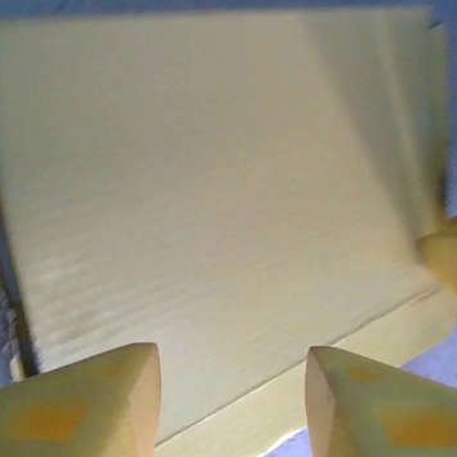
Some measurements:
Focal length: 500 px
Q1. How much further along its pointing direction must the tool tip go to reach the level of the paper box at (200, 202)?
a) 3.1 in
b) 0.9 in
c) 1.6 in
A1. a

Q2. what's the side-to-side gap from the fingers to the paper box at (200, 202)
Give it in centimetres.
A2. Left 1.1 cm.

